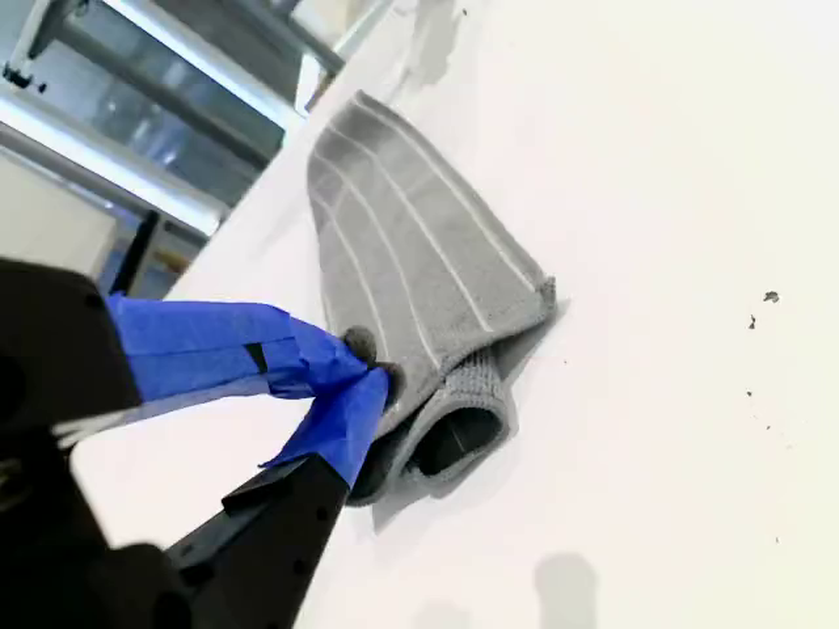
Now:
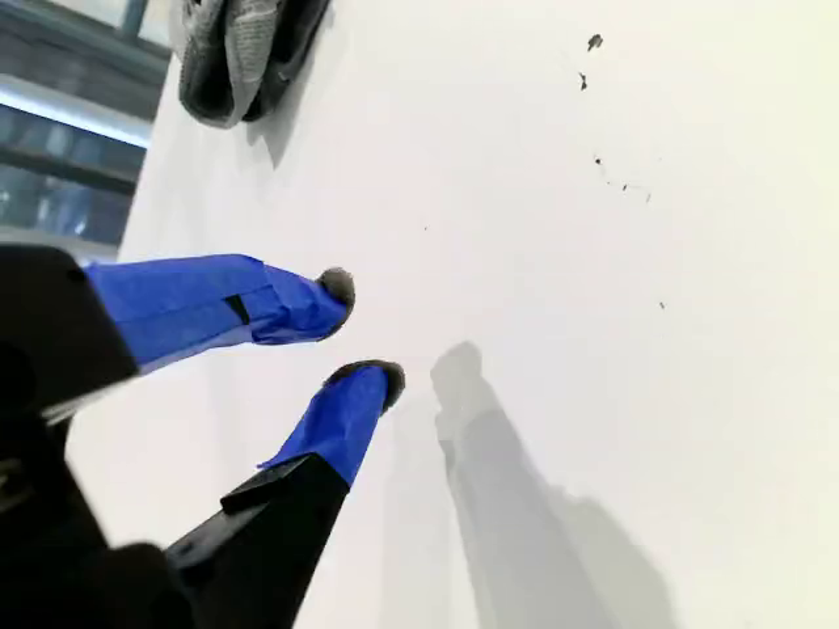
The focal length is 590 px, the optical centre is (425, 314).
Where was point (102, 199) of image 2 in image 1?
[202, 149]
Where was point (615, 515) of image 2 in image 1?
out of view
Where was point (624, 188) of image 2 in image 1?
[768, 428]
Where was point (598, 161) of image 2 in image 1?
[749, 394]
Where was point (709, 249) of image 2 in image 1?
[824, 513]
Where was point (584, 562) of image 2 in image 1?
out of view
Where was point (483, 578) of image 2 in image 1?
out of view
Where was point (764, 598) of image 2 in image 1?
out of view
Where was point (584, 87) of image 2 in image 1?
[751, 327]
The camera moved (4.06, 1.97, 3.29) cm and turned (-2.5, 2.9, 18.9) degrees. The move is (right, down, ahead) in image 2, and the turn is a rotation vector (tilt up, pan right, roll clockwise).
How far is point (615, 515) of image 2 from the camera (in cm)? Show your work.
Same point in image 1: out of view, so can't triangulate
Estimated depth ≈ 11.1 cm
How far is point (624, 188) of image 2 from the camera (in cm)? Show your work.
Same point in image 1: (768, 428)
Lens distortion: small
Corrected for the turn = (768, 428) rotated by (2.5, -2.9, -18.9) degrees = (742, 291)
Disparity in x = 742 - 624 = 118 px
Pixels from centre = 742 - 425 = 317 px
Depth = (focal length * move right - pixels from centre * move ahead) / disparity = (590 * 4.06 - 317 * 3.29) / 118 = (2395.4 - 1042.93) / 118 = 1352.47 / 118 = 11.5 cm
